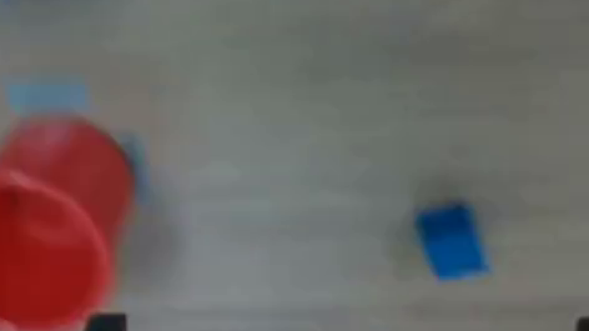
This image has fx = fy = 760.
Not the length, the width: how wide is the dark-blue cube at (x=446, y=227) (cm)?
2.5 cm

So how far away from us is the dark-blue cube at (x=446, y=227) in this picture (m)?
0.377 m

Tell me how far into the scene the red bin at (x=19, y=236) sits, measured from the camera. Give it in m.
0.419 m

